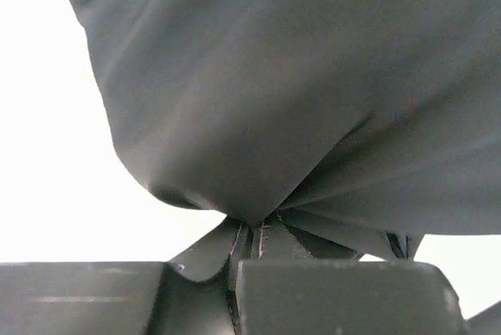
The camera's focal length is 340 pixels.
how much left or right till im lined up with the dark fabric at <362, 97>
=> Right: 3.9 cm.
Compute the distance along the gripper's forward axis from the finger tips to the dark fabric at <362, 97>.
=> 1.4 cm.
